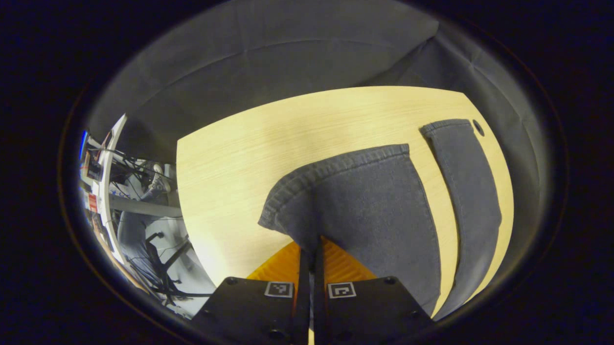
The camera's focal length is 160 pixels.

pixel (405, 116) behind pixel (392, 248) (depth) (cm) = 5
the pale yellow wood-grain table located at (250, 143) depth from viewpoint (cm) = 19
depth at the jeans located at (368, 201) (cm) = 17
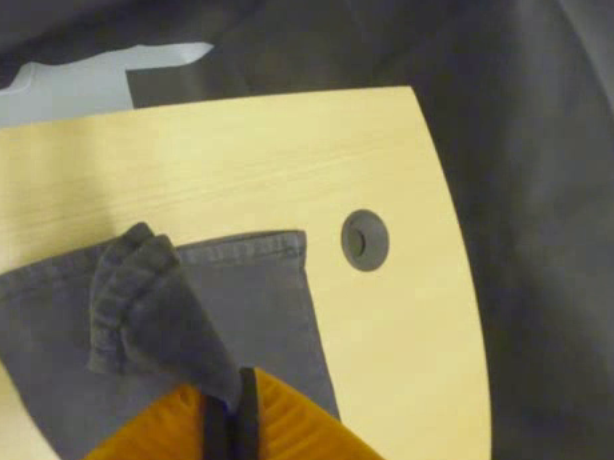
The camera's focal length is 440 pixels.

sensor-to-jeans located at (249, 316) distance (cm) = 30
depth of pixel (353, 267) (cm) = 36
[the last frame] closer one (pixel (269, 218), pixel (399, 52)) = pixel (269, 218)
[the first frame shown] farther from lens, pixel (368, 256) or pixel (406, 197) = pixel (406, 197)
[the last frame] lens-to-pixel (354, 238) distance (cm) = 36
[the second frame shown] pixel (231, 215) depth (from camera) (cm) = 30
